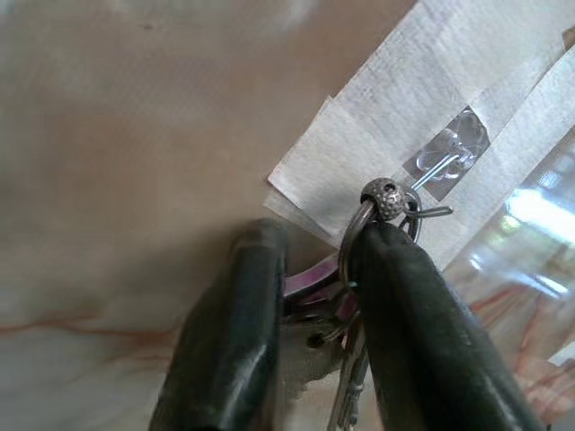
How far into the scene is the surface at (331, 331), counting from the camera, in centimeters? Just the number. 11.0
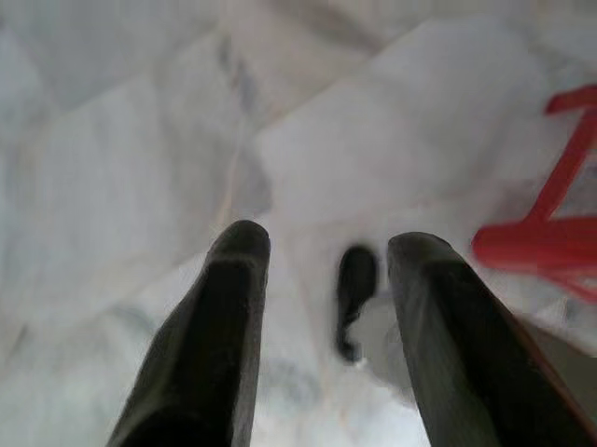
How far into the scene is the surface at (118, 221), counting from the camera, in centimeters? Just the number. 64.4
